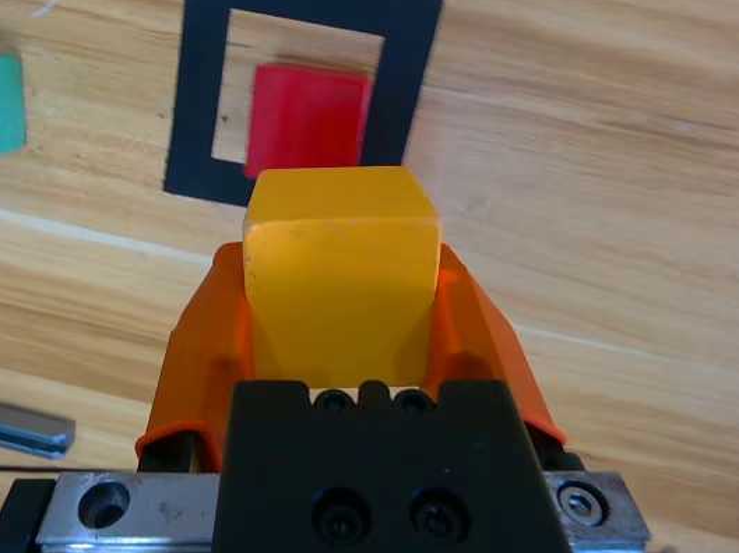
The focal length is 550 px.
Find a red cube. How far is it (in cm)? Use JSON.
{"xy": [305, 119], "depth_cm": 20.0}
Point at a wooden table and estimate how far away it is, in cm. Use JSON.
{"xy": [590, 134], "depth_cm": 22.2}
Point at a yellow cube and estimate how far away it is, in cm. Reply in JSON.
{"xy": [341, 277], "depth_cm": 11.6}
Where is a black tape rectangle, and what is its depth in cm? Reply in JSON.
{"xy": [196, 81], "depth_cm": 23.2}
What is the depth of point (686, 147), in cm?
21.9
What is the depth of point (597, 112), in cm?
21.8
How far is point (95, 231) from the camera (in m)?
0.261
